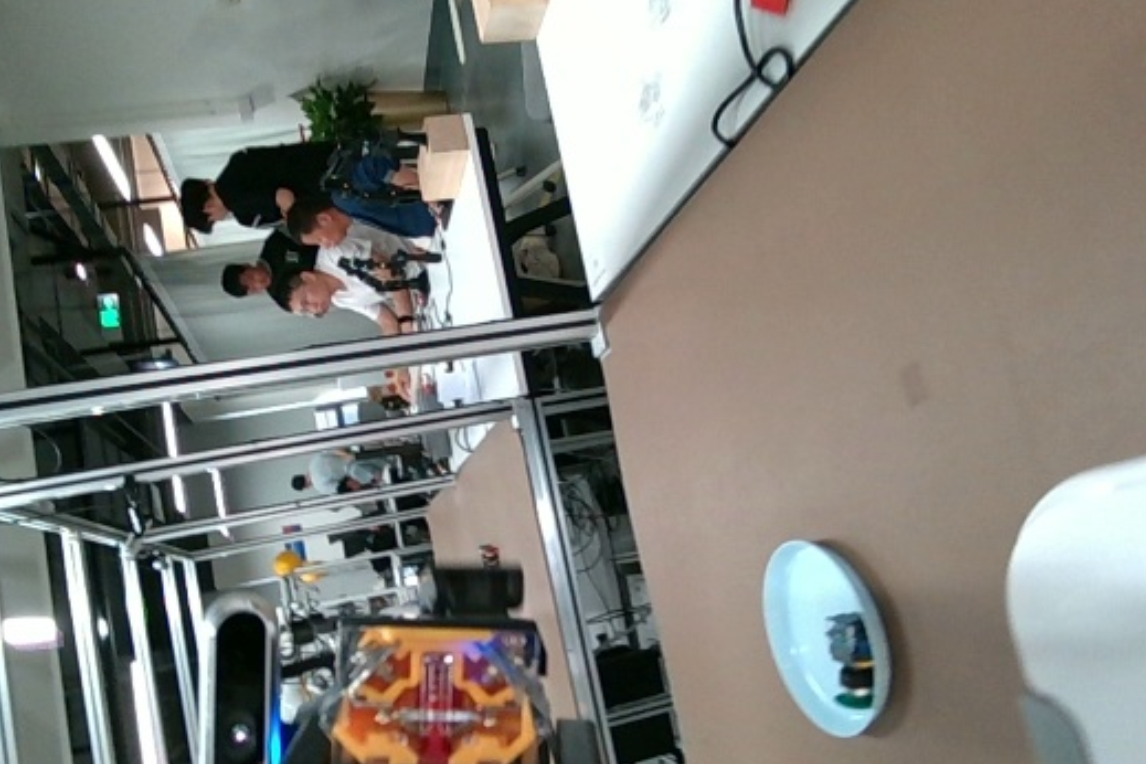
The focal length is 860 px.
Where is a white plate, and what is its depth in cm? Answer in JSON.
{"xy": [818, 588], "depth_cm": 80.9}
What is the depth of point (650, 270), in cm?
109.5
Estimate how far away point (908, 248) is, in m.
0.63
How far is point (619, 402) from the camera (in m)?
1.30
